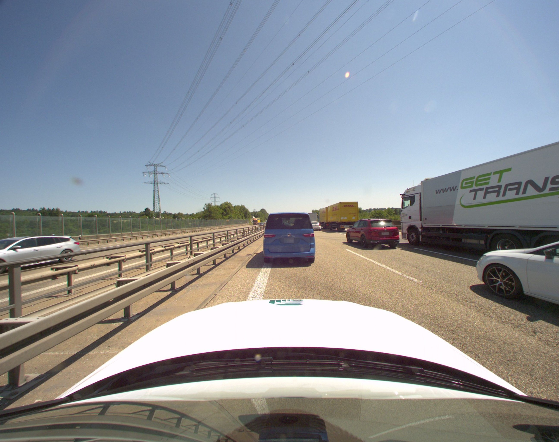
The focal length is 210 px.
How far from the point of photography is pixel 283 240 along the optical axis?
7186 mm

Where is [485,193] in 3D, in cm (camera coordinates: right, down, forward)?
(776, -98, 805)

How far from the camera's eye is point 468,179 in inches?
347

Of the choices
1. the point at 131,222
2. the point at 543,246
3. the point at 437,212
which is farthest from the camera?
the point at 131,222

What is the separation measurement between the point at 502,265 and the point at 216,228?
235 feet

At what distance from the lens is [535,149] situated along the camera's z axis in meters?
6.39

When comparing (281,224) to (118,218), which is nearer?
(281,224)

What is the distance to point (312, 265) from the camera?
281 inches

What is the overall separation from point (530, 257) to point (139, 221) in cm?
4191

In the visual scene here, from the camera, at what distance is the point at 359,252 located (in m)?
9.85

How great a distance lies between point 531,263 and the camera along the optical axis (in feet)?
11.8

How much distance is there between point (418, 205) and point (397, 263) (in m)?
6.50

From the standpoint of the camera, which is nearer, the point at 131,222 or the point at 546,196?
the point at 546,196

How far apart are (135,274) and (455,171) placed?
1301 centimetres

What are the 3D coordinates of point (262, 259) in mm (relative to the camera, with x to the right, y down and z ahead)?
(-829, 1574, 8329)

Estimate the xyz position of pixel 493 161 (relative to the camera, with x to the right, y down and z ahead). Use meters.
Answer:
(7.71, -2.10, 7.68)

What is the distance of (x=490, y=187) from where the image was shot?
25.7ft

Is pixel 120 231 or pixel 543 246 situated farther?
pixel 120 231

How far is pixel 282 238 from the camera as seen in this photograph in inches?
283

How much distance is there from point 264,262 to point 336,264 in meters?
2.60

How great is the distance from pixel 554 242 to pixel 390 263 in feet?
13.7

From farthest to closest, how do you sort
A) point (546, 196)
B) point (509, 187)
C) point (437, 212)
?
point (437, 212) → point (509, 187) → point (546, 196)

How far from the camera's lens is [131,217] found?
108ft
